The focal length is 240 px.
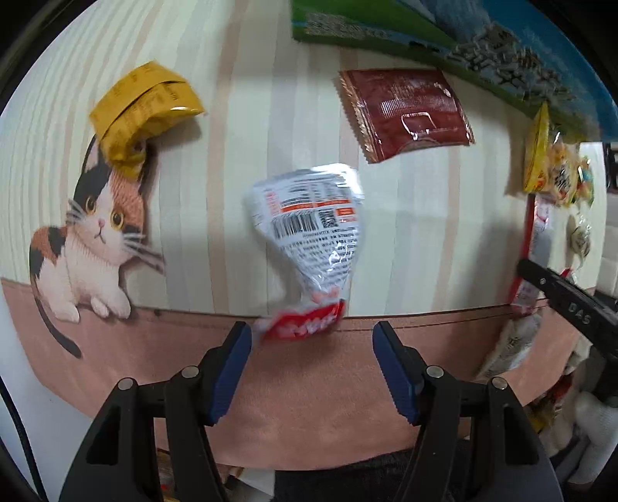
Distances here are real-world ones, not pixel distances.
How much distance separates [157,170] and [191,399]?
0.139m

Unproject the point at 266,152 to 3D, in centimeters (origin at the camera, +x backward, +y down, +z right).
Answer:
(-12.7, -6.3, -2.7)

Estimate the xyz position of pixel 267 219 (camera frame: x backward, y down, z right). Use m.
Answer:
(-0.134, -0.023, -0.026)

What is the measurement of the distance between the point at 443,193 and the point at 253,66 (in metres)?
0.150

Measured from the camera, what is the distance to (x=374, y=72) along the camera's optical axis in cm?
11.3

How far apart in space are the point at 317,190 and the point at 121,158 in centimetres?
12.6

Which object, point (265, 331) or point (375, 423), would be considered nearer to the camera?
point (265, 331)

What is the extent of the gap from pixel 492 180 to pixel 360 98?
117 mm

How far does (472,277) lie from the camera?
0.511 feet

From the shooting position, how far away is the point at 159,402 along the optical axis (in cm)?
5.7

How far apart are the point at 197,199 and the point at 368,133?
0.367 feet

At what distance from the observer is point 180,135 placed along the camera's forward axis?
120 mm

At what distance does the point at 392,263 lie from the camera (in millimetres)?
148

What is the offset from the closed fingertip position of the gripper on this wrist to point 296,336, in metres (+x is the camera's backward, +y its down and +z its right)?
(-0.027, 0.018, -0.010)

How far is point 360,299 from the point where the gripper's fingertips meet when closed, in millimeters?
41

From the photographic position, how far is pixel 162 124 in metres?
0.098

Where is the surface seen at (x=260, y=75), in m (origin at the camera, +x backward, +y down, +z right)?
(-0.112, -0.114, -0.032)

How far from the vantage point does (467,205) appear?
0.140 meters

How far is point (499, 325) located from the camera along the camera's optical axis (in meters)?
0.175

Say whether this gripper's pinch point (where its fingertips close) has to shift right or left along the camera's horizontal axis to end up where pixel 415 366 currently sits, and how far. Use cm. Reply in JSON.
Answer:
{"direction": "right", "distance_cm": 3.8}

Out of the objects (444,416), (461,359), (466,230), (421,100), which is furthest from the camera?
(461,359)

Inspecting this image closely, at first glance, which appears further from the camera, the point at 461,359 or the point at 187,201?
the point at 461,359

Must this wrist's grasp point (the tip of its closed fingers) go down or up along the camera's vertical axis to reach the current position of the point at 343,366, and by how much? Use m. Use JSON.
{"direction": "down", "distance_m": 0.049}

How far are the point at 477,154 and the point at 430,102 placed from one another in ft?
0.171

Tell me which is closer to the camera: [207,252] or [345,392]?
[207,252]

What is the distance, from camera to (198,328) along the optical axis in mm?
158

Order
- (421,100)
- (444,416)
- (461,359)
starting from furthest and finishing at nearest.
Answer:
(461,359), (421,100), (444,416)
